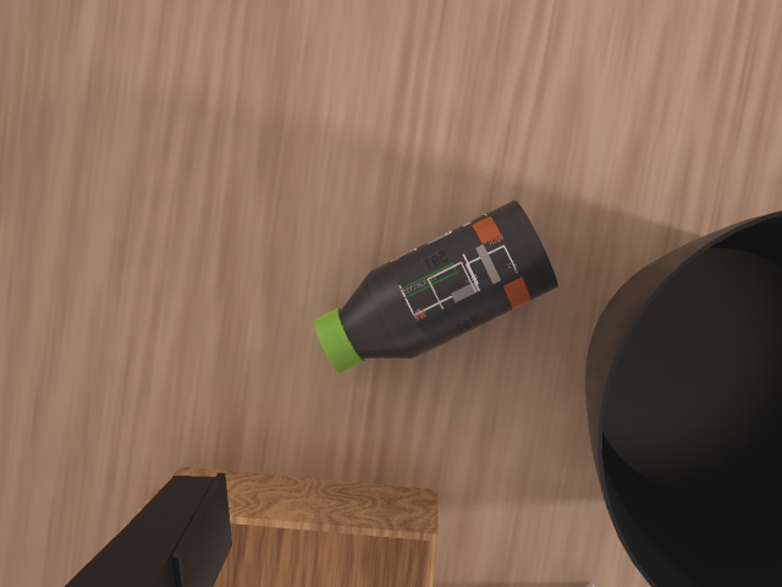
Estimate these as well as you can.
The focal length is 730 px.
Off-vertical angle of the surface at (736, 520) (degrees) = 11
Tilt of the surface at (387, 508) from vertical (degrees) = 0
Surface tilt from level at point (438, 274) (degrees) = 23
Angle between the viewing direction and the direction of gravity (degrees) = 7
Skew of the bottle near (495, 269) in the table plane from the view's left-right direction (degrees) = 27
